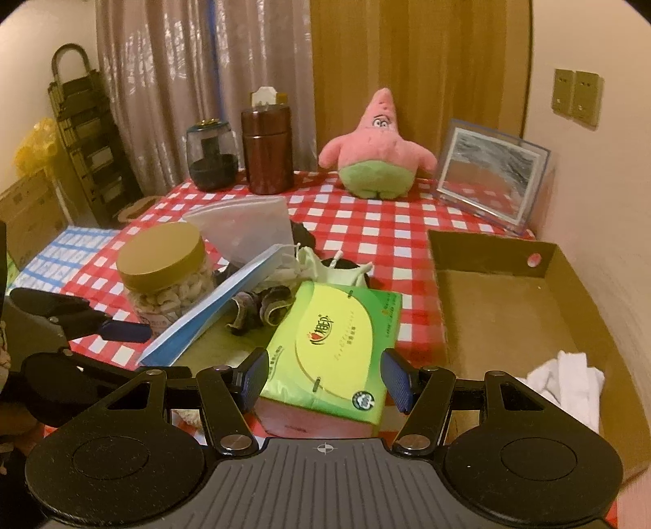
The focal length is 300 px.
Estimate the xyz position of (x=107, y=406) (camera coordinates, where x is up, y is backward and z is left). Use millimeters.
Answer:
(-35, -64, 61)

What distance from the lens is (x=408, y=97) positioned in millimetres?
582

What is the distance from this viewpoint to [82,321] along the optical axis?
0.174m

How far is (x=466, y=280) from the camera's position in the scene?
0.397m

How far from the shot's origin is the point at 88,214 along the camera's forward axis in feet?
5.403

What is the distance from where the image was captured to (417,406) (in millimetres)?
77

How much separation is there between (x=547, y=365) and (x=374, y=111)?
0.578 metres

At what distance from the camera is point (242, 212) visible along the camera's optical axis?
0.263 metres

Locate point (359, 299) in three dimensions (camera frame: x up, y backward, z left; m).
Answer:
(-0.017, -0.264, -0.029)

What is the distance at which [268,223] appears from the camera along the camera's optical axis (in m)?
0.275

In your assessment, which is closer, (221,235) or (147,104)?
(221,235)

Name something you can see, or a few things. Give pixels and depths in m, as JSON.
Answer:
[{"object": "pink star toy", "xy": [377, 151], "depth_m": 0.539}, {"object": "green tissue pack", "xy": [337, 345], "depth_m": 0.223}, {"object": "white cloth", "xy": [566, 386], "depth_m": 0.220}]

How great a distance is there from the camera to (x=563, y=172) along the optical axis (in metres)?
0.386

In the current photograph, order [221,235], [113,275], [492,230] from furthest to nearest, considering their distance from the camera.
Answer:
[492,230] > [113,275] > [221,235]

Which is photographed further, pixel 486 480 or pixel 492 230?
pixel 492 230

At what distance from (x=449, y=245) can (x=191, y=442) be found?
1.309 feet

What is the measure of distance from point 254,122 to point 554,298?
64.0 centimetres

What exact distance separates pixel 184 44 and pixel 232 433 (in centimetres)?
200.5
